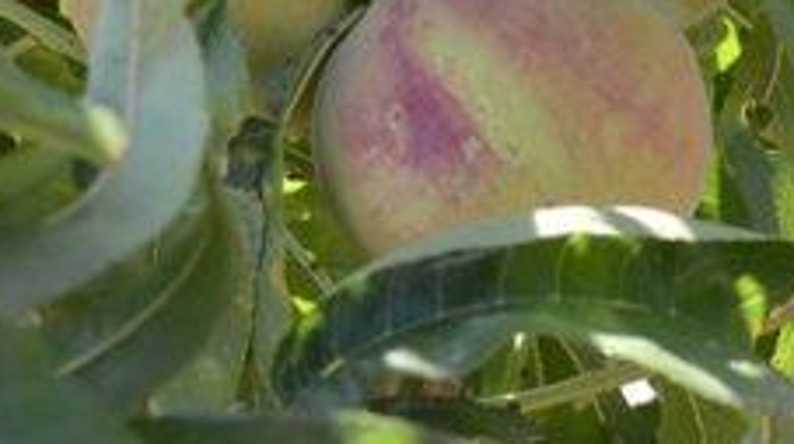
Give the depth of the unripe green peach located at [508, 96] relative to the camera. (Unit: centimeters)
74.0
